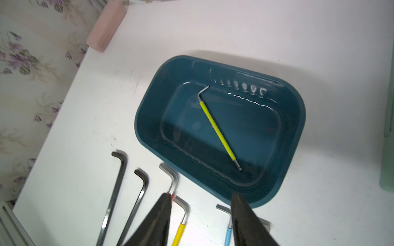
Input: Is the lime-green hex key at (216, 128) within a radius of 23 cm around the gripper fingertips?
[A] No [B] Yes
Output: [B] Yes
